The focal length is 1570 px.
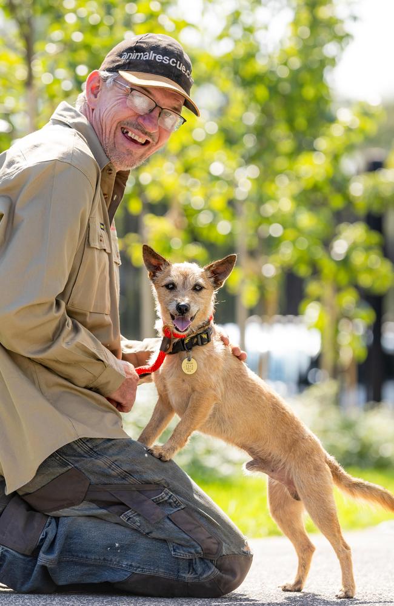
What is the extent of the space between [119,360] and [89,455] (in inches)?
20.7

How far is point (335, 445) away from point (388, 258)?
22.7 feet

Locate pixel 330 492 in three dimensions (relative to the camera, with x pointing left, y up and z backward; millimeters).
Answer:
(-672, -956, -7930)

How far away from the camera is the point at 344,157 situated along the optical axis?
69.1ft

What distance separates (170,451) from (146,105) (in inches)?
64.3

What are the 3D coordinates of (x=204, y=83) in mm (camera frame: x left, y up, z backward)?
(-99, 2881, -20594)

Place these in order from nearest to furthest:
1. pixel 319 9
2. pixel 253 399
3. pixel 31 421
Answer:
pixel 31 421 < pixel 253 399 < pixel 319 9

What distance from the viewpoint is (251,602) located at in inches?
269

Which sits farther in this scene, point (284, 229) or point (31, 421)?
point (284, 229)

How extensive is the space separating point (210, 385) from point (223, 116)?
13094 mm

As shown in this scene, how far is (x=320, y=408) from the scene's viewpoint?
66.8ft

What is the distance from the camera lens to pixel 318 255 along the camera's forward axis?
20469 millimetres

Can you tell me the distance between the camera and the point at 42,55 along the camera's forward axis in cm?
1477

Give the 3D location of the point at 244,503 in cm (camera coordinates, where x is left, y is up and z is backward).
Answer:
(-43, -181, -1419)

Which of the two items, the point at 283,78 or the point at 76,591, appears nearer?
the point at 76,591

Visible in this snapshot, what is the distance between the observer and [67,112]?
7379 millimetres

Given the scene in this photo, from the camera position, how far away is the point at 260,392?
325 inches

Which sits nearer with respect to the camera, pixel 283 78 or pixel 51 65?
pixel 51 65

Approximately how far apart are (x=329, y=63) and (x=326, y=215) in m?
2.93

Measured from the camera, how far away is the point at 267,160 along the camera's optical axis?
66.4 ft

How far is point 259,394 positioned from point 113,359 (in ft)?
4.94

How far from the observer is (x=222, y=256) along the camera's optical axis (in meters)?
28.6

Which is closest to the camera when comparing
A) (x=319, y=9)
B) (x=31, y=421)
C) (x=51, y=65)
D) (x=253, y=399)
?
(x=31, y=421)
